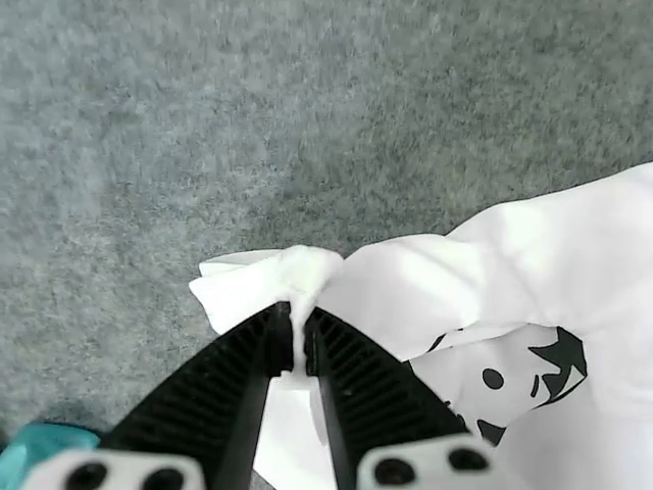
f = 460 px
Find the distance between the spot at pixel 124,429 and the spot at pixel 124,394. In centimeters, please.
about 16.0 cm

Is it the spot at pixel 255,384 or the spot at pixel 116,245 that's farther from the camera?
the spot at pixel 116,245

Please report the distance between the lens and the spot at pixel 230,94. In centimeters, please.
about 20.0 cm

